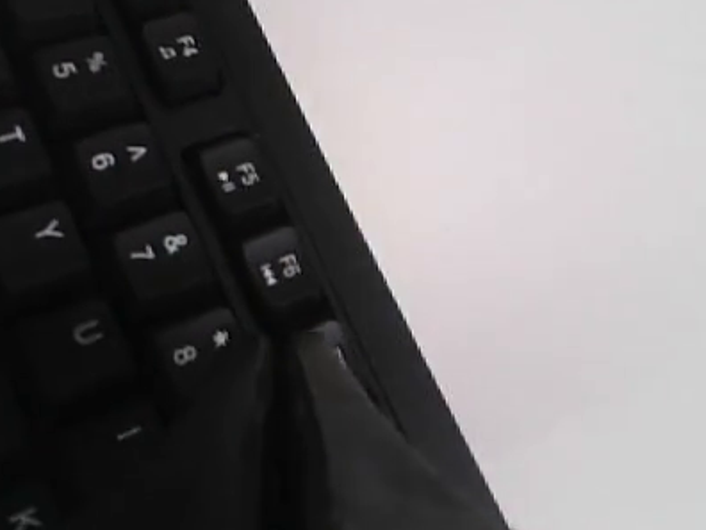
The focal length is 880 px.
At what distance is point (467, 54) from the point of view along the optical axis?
0.220 metres

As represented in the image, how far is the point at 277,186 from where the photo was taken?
6.50 inches

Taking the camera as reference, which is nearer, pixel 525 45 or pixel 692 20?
pixel 525 45

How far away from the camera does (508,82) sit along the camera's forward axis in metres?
0.222

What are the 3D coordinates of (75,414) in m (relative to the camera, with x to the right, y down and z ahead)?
(-0.045, 0.024, 0.142)

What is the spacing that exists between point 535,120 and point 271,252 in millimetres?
93

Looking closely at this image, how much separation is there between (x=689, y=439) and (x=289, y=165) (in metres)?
0.112

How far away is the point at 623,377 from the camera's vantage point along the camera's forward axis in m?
0.209

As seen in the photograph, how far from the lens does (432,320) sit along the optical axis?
197mm

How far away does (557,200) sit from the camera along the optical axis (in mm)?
217

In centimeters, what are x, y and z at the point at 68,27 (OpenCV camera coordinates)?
(-5.4, -4.5, 16.0)

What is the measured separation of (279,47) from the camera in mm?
203

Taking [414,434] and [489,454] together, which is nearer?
[414,434]

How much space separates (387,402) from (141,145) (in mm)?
64

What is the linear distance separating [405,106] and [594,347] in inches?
2.75

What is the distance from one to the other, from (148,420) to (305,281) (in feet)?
0.122

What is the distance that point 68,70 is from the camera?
6.15 inches

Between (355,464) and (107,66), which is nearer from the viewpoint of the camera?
(355,464)

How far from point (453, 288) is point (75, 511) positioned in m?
0.097

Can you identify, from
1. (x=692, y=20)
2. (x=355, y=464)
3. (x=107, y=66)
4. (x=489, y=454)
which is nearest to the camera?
(x=355, y=464)

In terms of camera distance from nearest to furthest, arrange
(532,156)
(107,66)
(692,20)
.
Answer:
1. (107,66)
2. (532,156)
3. (692,20)

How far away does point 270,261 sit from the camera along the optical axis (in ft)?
0.520

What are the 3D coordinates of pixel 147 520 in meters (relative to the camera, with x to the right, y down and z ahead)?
(-0.016, 0.020, 0.070)
